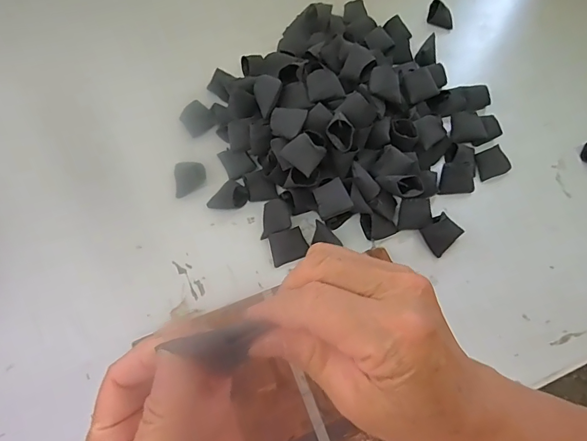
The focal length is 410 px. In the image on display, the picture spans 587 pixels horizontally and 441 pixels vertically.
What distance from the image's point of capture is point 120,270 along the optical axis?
0.435 m

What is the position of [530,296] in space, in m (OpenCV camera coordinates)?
(0.252, 0.081, 0.436)

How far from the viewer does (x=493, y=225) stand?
1.547 ft

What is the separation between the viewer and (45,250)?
0.443 m

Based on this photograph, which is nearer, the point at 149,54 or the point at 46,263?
the point at 46,263

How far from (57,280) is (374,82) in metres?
0.403

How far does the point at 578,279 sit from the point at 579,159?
16.4 centimetres

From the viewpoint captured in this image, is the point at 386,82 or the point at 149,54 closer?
the point at 386,82

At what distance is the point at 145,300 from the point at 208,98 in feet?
0.881

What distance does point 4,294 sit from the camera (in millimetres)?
425

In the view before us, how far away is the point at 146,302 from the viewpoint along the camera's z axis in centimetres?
42.2

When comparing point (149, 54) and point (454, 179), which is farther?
point (149, 54)

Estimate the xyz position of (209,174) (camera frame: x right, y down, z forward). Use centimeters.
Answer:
(-10.2, -5.6, 49.5)

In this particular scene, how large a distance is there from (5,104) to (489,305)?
2.166ft

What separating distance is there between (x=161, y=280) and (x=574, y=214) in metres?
0.480

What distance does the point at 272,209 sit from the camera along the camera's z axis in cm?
44.9

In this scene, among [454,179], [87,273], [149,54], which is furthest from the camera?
[149,54]

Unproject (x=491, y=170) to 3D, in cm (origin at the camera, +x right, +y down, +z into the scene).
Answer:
(24.1, -6.1, 49.9)

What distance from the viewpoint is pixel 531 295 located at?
0.437m

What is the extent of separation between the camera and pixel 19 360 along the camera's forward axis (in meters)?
0.398

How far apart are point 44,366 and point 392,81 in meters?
0.465

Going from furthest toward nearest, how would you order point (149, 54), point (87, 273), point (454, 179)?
point (149, 54)
point (454, 179)
point (87, 273)

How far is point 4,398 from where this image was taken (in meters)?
0.380
